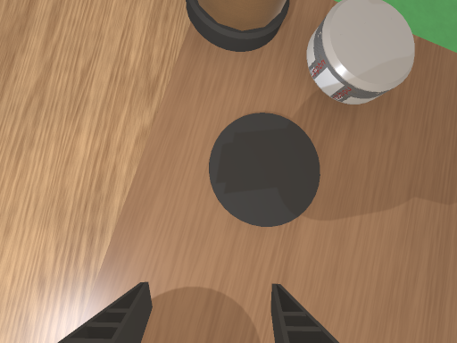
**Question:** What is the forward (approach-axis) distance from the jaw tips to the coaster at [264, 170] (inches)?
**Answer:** about 4.6 inches

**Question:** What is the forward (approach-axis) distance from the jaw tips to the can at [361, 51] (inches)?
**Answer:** about 5.6 inches

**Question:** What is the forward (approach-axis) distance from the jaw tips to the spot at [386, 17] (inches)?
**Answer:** about 6.4 inches

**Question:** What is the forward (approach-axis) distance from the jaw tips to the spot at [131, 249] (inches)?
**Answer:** about 2.9 inches

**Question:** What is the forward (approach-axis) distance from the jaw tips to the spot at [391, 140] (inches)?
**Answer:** about 6.1 inches

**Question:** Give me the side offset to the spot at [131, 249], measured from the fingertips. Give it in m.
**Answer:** left 0.068 metres

